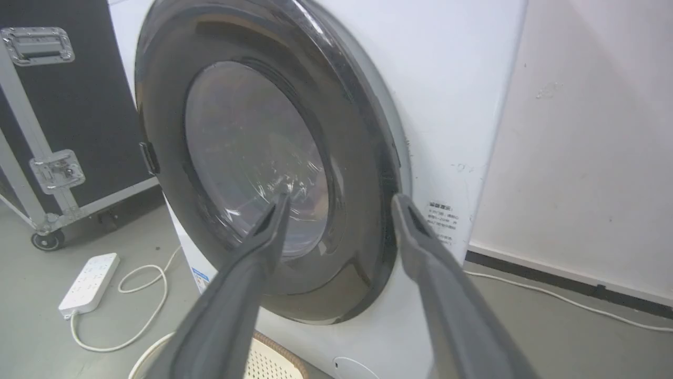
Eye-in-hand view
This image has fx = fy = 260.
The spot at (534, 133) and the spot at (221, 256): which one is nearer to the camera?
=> The spot at (221, 256) is the nearer one.
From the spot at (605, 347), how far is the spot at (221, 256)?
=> Around 0.926 m.
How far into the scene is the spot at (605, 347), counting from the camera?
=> Looks like 0.584 m.
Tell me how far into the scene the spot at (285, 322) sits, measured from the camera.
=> About 0.533 m from the camera.
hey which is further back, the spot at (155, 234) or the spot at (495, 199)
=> That would be the spot at (155, 234).
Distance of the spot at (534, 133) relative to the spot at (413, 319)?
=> Just about 0.588 m.
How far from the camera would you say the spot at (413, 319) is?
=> The camera is 0.344 m from the spot at (413, 319).
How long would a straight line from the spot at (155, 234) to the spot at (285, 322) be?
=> Just about 0.835 m.
